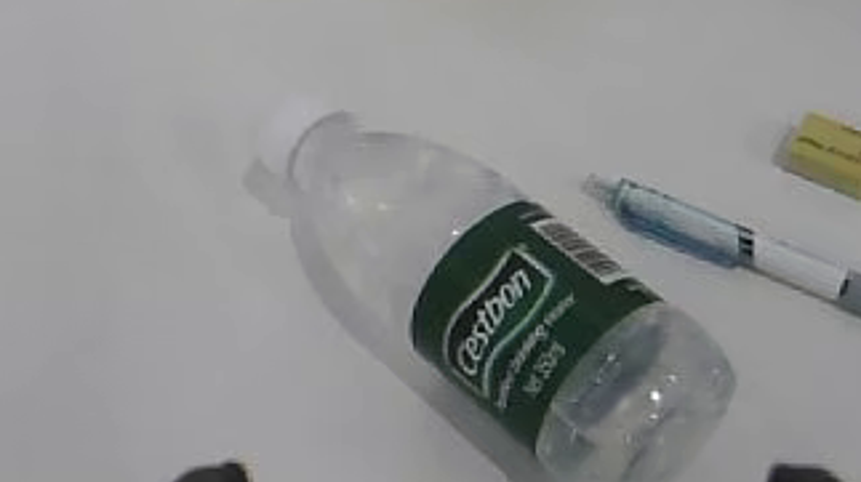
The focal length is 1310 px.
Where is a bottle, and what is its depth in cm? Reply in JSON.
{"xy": [593, 371], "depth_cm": 35.2}
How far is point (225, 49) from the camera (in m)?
0.516
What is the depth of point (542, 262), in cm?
37.0
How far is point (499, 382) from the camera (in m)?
0.365
